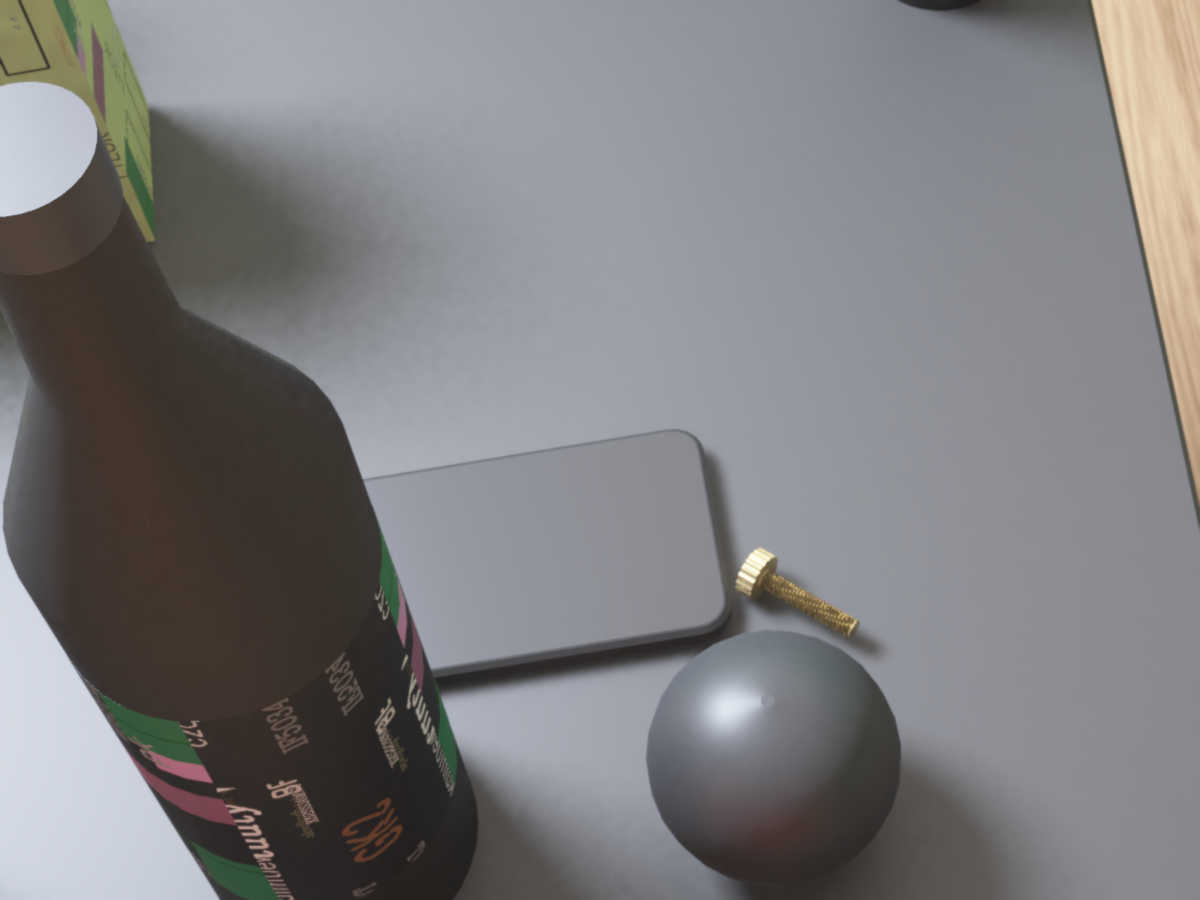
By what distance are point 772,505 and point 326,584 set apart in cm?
23.1

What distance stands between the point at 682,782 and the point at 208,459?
0.613ft

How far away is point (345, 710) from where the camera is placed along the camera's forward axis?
557 mm

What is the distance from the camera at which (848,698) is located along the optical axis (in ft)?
2.042

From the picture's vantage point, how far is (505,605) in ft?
2.316

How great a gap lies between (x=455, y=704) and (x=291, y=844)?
0.371 ft

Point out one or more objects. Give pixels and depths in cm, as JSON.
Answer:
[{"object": "bottle", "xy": [212, 555], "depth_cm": 49.6}, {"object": "bolt", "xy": [767, 580], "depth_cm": 70.0}]

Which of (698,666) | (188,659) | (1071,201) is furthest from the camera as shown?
(1071,201)

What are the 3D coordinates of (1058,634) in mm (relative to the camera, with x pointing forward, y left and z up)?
(692, -129, -52)

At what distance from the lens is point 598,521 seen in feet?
2.354

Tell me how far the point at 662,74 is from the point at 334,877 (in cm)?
31.9

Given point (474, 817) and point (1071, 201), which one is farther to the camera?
point (1071, 201)

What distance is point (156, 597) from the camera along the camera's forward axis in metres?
0.499

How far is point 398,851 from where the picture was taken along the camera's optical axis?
62.2cm

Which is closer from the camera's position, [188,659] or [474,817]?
[188,659]

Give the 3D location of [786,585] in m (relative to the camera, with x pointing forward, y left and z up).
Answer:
(0.698, -0.053, -0.038)

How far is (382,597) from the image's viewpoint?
1.817 feet

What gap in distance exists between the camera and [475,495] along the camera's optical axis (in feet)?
2.384
